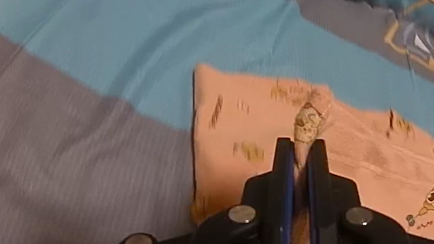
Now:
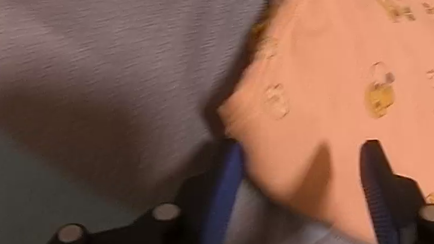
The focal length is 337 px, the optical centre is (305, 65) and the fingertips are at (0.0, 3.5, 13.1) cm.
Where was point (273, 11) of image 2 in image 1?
[200, 193]
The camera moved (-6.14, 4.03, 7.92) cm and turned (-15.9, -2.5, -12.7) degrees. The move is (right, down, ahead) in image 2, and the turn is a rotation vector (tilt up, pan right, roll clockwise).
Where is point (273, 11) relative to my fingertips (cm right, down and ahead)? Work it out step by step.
In image 1: (200, 193)
Lens distortion: too large to triangulate
Depth by eye ~ 15.6 cm
Right of the camera = (x - centre x) * depth / focal length = (273 - 305) * 15.6 / 337 = -1.5 cm
Down from the camera = (y - centre y) * depth / focal length = (11 - 65) * 15.6 / 337 = -2.5 cm
From the fingertips = (right, down, depth) - fingertips = (-1.5, -2.5, 15.6) - (0.0, 3.5, 13.1) = (-1.5, -6.0, 2.5) cm
Would closing now pinch that exact spot? no
